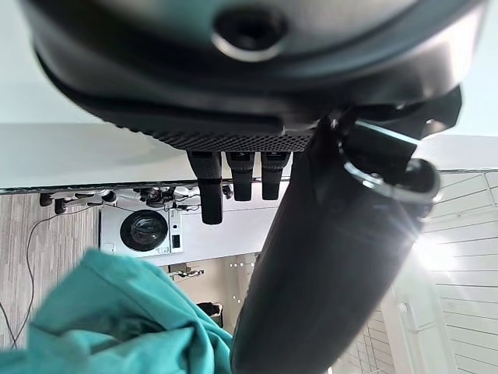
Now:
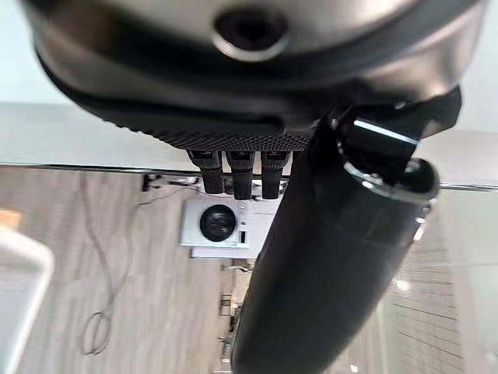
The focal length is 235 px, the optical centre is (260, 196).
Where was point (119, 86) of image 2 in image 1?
on the gripper
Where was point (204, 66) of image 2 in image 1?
on the gripper
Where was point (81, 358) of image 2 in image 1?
out of view
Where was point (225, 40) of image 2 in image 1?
on the gripper
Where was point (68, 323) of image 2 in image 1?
out of view
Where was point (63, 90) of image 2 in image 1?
on the gripper
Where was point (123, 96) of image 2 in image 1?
on the gripper
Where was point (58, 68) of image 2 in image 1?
on the gripper
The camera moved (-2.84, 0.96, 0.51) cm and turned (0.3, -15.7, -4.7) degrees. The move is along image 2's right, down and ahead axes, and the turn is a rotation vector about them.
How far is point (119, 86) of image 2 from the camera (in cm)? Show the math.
Same point in image 1: it moves with the camera, so can't triangulate
Estimated depth ~ 5.3 cm
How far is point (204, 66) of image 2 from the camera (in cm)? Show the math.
Same point in image 1: it moves with the camera, so can't triangulate
Estimated depth ~ 4.9 cm
